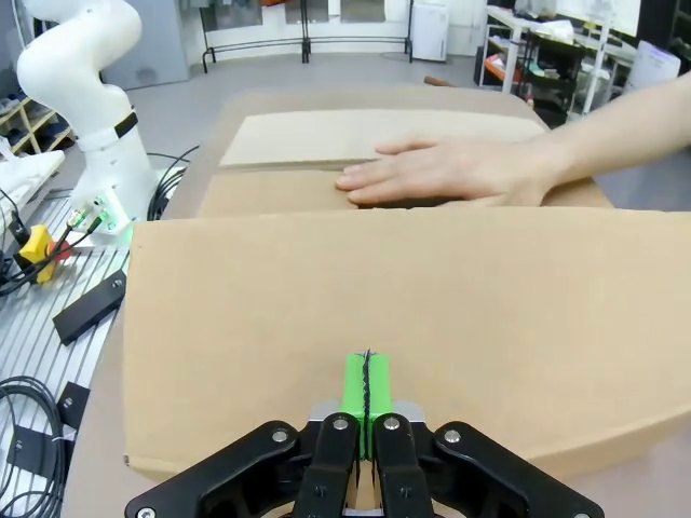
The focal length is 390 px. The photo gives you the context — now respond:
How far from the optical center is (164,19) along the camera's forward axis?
272.0 centimetres

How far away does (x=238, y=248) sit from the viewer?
20.6cm

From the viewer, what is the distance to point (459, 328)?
170mm

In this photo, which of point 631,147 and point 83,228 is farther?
point 83,228

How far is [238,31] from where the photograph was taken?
10.845ft

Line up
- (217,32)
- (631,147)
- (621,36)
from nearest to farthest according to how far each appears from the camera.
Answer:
(631,147) → (621,36) → (217,32)

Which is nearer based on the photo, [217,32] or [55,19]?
[55,19]

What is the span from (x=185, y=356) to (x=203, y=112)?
9.552 feet

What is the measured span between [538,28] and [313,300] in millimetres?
2922

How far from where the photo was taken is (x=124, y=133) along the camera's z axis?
0.55m

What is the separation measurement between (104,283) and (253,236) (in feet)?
1.56

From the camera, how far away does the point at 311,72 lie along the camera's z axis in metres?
3.10

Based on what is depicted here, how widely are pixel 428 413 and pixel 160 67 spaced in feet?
12.95

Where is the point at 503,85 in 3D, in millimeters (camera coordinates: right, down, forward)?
(1135, -1330, 2481)

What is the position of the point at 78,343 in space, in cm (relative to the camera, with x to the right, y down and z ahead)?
(-40.7, 11.4, 48.8)

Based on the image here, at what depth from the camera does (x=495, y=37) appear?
8.395 feet

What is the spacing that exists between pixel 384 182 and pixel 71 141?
11.202ft

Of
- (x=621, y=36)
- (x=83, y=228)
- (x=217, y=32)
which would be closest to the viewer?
(x=83, y=228)

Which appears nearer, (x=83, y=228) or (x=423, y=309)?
(x=423, y=309)

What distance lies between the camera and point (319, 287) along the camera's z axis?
0.609 ft

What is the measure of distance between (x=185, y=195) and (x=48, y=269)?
0.35 metres

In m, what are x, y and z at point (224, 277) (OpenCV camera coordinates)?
(-0.062, 0.005, 0.192)

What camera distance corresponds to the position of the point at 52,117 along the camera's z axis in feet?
7.93
